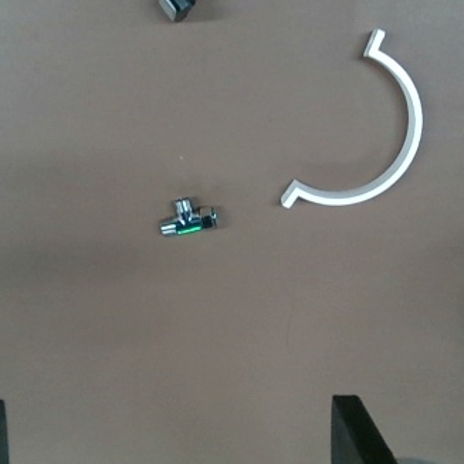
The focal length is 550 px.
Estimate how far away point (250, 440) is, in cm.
66.1
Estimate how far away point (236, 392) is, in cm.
64.5
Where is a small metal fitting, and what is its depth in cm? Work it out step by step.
Position in the image: (189, 220)
Endpoints: (185, 197), (189, 232)
Apparent size = sqrt((189 - 185)^2 + (232 - 197)^2) = 35 px
Actual size ≈ 3.8 cm
Depth = focal length * actual size / apparent size = 550 * 3.8 / 35 = 59.7 cm
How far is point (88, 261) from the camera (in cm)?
61.6
